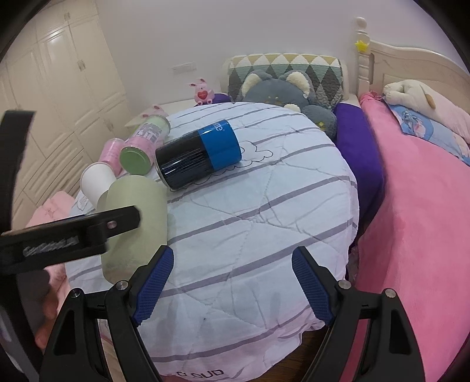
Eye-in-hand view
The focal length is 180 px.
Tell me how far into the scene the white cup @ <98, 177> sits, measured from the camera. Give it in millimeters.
227 millimeters
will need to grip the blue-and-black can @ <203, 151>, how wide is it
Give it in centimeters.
6.3 centimeters
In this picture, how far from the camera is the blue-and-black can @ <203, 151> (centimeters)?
21.7 centimeters
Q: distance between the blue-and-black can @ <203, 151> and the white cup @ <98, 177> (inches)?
6.9 inches
